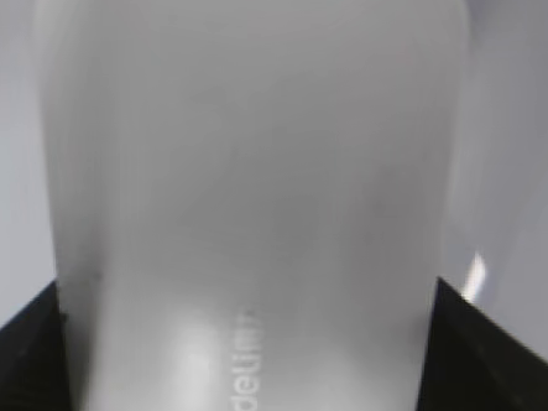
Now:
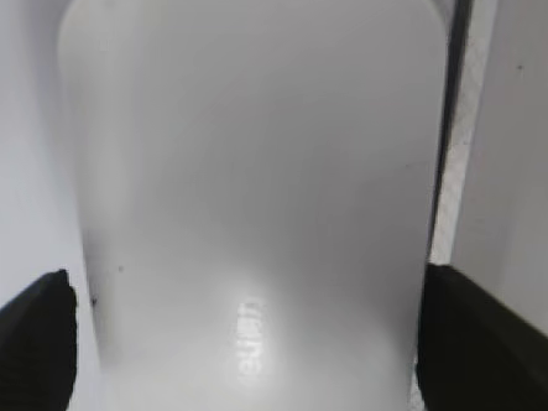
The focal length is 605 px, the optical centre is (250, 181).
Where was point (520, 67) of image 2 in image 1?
out of view
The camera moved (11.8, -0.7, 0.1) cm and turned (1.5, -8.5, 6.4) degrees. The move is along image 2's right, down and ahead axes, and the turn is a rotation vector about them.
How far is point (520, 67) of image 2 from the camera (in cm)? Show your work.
Match in image 1: out of view, so can't triangulate
Depth by eye: about 14.1 cm
